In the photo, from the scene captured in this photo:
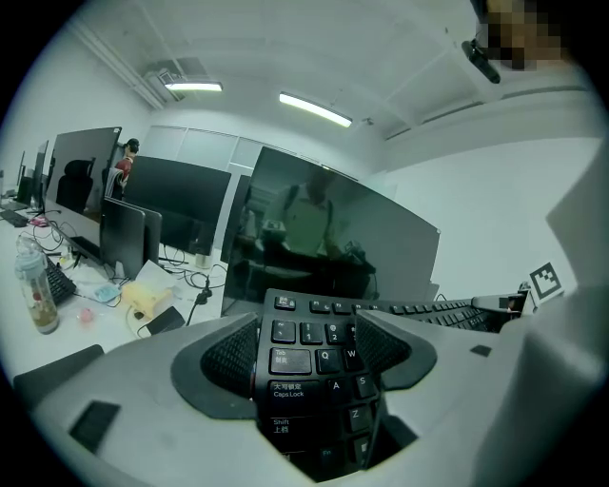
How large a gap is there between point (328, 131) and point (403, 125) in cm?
162.7

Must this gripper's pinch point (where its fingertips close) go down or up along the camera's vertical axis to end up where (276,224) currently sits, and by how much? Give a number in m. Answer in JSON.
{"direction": "up", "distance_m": 0.087}

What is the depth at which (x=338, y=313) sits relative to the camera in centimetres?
10.4

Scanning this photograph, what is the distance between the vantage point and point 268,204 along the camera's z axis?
25.3cm

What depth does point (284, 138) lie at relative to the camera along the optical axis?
2442 mm

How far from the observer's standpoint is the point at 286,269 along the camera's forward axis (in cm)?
27.0

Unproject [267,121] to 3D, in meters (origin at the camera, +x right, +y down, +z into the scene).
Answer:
(-0.787, -2.399, 2.297)

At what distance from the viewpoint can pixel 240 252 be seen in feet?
0.804

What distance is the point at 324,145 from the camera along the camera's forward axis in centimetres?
262.5

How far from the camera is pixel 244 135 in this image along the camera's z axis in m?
2.273

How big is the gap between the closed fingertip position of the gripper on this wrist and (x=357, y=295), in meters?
0.249

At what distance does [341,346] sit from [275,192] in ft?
0.823

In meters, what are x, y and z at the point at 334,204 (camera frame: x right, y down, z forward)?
(0.056, -0.079, 0.288)

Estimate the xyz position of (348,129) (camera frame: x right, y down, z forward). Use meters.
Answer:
(0.910, -2.487, 2.637)

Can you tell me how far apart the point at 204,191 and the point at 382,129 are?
388.5 centimetres

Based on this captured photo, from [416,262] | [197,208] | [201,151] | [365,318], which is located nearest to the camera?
[365,318]

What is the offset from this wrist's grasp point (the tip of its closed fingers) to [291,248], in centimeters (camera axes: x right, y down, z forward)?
(-3.8, -4.0, 16.0)

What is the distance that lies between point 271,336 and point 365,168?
3.551 m

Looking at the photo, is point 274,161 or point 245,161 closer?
point 274,161

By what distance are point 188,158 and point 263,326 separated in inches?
138.12

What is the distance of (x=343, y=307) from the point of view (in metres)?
0.107

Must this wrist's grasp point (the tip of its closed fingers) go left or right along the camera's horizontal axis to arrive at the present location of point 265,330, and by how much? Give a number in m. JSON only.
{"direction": "left", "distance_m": 0.035}

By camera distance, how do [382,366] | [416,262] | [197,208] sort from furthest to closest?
[197,208] > [416,262] > [382,366]

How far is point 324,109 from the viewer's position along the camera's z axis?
171.3 centimetres

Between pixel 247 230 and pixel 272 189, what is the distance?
0.088m

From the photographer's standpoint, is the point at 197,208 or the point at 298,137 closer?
the point at 197,208

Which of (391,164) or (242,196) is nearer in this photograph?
(242,196)
